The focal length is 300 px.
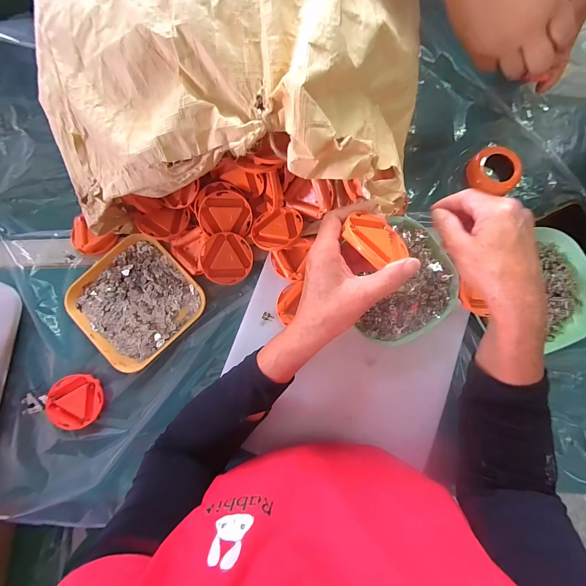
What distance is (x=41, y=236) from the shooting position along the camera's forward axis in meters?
0.419

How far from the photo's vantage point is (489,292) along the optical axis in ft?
0.805

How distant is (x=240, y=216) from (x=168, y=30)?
18.7 cm

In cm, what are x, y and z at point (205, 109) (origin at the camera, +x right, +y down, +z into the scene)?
(-7.3, -15.3, 25.1)

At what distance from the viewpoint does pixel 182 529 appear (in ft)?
0.734

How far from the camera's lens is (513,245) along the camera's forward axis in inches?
9.38

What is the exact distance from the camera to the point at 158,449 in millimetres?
306

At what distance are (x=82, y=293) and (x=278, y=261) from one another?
0.269 meters

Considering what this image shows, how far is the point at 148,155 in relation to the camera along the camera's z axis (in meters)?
0.263

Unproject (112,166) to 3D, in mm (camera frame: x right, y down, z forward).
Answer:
(-170, -119, 283)

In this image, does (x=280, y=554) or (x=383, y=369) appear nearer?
(x=280, y=554)

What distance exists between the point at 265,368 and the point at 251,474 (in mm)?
99

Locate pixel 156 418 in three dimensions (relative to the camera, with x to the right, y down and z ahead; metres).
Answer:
(-0.172, 0.158, 0.378)

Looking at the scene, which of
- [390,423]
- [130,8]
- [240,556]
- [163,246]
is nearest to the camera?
[240,556]

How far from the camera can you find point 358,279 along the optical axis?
0.809 ft

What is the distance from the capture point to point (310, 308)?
0.258 meters

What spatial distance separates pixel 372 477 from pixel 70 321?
406 millimetres

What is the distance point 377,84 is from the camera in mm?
296

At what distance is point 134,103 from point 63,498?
1.494 feet

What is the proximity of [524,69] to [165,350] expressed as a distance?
0.506m

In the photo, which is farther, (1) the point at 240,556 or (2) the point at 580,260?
(2) the point at 580,260

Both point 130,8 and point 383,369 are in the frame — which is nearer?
point 130,8

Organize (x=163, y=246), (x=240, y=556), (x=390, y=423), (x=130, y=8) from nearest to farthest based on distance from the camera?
(x=240, y=556) < (x=130, y=8) < (x=390, y=423) < (x=163, y=246)
